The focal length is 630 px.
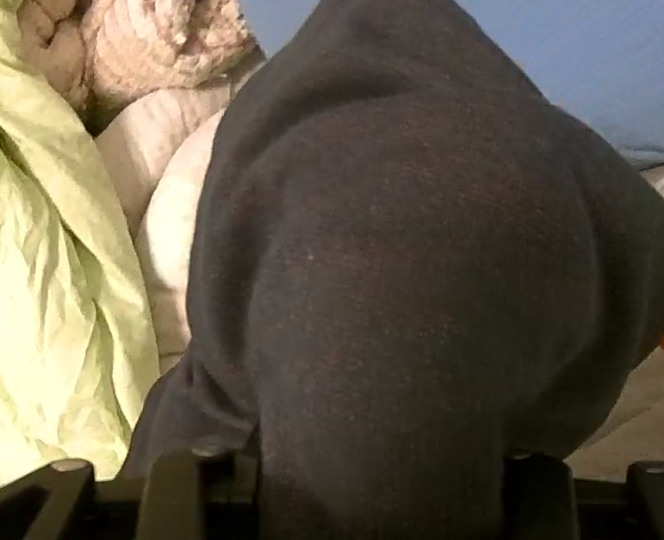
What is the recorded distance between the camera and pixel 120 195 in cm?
56.1

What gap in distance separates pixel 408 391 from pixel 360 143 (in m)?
0.037

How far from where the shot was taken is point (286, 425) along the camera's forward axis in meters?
0.086

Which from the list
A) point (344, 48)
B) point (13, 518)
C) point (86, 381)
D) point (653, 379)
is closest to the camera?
point (13, 518)

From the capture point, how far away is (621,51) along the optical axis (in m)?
0.292

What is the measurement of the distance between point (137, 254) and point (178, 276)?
4.6cm

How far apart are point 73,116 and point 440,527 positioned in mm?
522

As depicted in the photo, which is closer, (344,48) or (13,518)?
(13,518)

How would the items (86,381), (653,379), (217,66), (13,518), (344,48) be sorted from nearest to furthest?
(13,518), (344,48), (653,379), (86,381), (217,66)

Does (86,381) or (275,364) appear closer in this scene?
(275,364)

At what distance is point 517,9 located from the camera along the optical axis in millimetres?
318

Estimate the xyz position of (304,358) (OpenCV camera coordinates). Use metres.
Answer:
(-0.004, 0.012, 0.086)

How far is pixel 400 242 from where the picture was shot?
8.6 cm

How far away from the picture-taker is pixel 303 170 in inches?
3.83

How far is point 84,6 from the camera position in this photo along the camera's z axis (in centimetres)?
61.5

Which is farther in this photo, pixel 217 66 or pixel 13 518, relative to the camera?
pixel 217 66

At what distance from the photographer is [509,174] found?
88mm

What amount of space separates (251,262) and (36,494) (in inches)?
1.94

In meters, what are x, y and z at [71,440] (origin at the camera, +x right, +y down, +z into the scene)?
(-0.200, 0.130, 0.453)

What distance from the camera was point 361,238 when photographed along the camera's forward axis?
8.7 cm

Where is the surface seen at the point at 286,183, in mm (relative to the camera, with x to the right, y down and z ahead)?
(-7, -13, 99)

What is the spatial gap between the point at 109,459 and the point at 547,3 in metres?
0.421

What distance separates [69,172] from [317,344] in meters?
0.462
